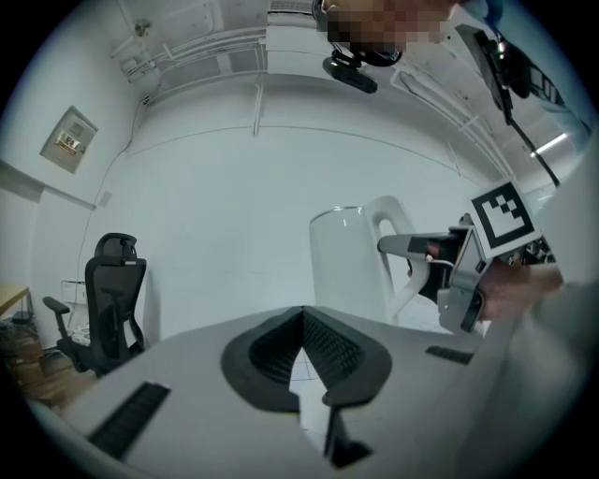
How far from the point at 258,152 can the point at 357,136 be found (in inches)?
32.92

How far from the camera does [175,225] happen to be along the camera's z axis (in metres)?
0.739

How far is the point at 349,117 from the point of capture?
103.8cm

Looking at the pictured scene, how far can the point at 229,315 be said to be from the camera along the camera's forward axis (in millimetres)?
686

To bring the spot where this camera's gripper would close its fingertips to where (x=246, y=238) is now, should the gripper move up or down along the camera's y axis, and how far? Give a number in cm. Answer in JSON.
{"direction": "up", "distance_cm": 5.0}

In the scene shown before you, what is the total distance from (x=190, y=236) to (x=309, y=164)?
90.5cm

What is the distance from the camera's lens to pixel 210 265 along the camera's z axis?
2.383ft

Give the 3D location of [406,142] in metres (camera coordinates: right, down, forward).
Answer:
(1.085, -0.973, 1.068)

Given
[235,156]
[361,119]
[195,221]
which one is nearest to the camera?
[195,221]

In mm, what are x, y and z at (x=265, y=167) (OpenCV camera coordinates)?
(-233, -464, 863)

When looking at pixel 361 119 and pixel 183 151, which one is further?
pixel 361 119

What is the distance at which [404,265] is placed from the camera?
84.8 cm

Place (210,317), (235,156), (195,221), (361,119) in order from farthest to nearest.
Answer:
(361,119) → (235,156) → (195,221) → (210,317)

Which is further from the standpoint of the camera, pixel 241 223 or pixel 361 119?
pixel 361 119

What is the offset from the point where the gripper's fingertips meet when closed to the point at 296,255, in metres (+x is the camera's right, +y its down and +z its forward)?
(-0.032, 0.050, 0.678)

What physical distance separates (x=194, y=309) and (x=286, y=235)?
2.370ft

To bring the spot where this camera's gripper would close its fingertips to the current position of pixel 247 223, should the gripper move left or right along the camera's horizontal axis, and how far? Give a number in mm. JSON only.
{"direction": "left", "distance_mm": 318}

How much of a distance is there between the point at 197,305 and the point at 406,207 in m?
1.593

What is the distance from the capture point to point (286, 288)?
74.9 cm

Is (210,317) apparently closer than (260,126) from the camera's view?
Yes

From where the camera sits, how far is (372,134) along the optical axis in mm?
1021

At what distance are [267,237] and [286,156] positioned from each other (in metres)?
0.577

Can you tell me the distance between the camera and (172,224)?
0.737m

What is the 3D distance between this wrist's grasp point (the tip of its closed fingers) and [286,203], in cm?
77.6

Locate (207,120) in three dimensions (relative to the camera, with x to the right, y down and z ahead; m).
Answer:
(-0.833, -1.054, 0.898)

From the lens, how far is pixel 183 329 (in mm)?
629

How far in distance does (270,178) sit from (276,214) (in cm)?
25.6
